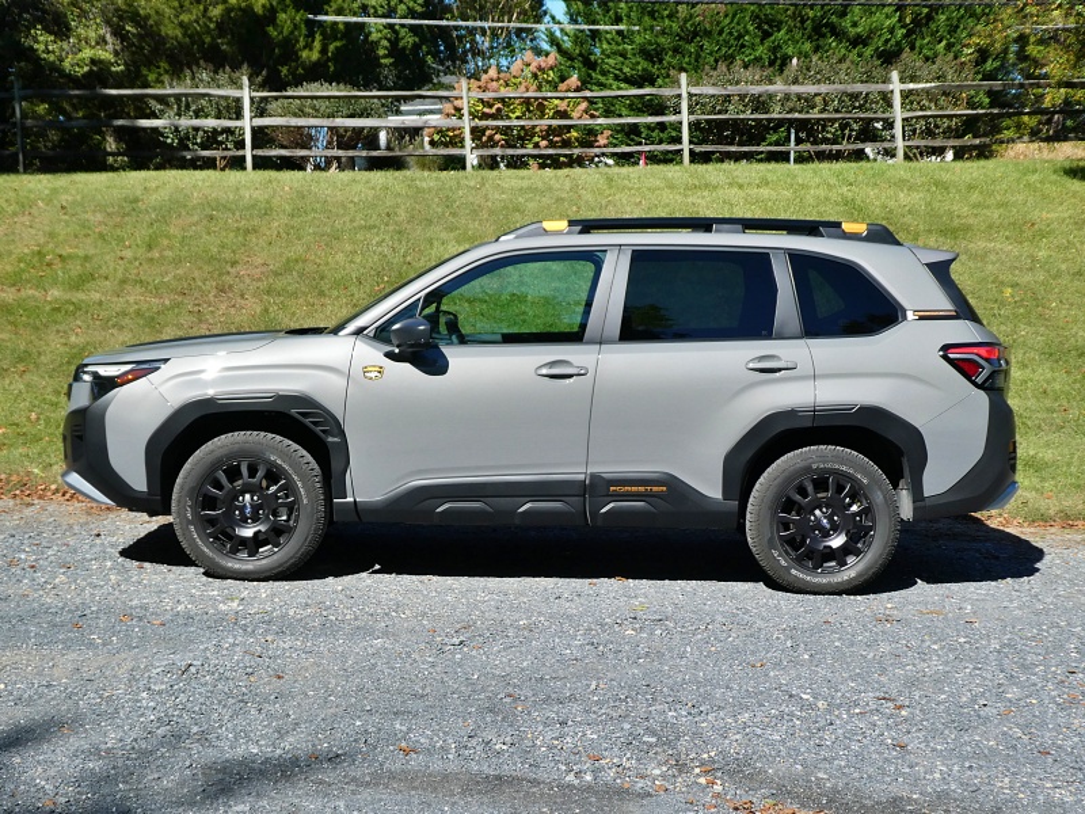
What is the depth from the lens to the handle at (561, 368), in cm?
674.7
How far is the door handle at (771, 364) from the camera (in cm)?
676.5
